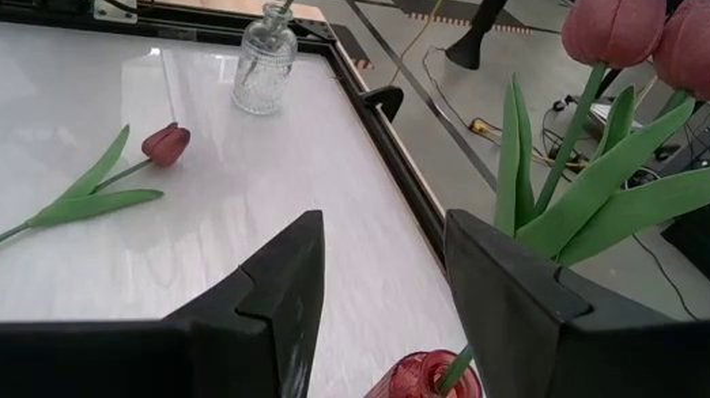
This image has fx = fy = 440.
[request] Where should a robot be, right or left of the long leaf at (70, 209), to push it away from the side edge of the picture it's nearest?
a. right b. left
[reply] b.
[request] If one sentence says the long leaf is not left of centre and another says the long leaf is not right of centre, which sentence is wrong, the second or the first?
a. the second b. the first
[reply] b.
